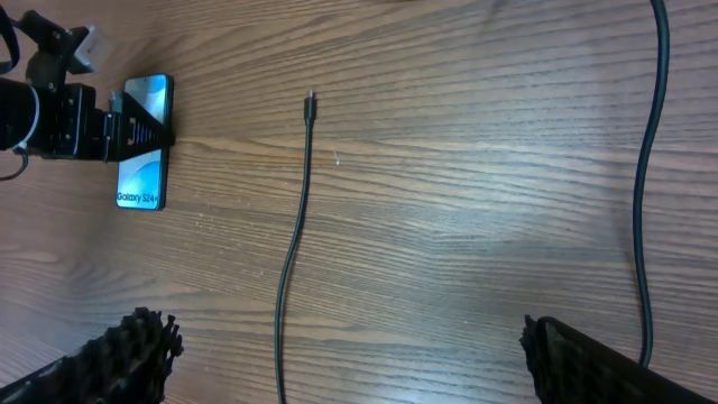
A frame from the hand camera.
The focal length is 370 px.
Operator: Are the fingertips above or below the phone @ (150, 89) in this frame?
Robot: Below.
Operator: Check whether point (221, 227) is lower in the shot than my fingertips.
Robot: No.
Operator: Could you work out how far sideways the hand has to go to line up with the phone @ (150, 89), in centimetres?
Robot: Left: 23.8 centimetres.
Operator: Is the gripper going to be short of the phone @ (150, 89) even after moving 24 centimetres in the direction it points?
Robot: Yes.
